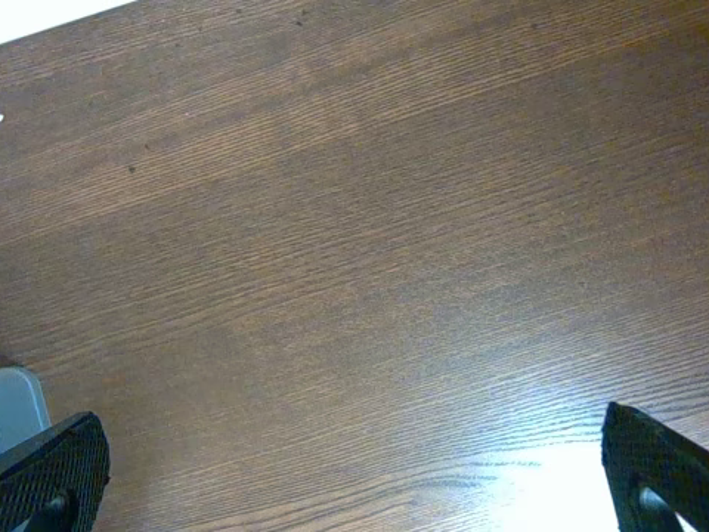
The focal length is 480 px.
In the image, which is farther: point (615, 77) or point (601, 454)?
point (615, 77)

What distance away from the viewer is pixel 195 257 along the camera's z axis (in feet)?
1.162

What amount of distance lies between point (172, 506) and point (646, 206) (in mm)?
419

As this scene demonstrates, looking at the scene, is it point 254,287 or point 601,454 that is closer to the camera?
point 601,454

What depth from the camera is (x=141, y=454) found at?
349 mm

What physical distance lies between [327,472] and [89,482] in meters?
0.295

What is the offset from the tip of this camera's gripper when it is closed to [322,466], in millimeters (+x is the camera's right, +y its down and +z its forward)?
(-19, 113, 258)

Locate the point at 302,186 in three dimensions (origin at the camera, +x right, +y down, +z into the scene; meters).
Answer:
(-0.040, -0.059, 0.358)

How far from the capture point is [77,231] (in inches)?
13.84

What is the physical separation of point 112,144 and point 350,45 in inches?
7.70

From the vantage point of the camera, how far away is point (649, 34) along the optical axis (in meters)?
0.370

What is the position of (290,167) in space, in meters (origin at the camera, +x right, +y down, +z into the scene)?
(-0.049, -0.074, 0.358)

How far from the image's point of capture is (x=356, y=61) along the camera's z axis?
362mm

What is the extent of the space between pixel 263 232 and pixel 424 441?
195 millimetres

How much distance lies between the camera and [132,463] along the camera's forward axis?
348 millimetres

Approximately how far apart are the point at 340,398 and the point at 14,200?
289 mm

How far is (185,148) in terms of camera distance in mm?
356

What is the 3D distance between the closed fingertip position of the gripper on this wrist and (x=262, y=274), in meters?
0.270

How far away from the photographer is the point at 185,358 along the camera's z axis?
352 mm

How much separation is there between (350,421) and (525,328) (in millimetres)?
146

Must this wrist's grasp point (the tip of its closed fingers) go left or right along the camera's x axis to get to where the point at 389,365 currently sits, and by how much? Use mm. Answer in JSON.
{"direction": "right", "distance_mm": 30}

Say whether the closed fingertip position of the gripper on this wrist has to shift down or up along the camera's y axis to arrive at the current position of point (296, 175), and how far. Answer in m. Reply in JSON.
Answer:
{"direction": "up", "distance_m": 0.103}

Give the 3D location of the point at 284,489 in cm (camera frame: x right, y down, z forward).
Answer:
(-5.2, 16.5, 35.1)

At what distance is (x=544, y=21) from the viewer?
0.367 m

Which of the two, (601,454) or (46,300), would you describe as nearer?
(601,454)
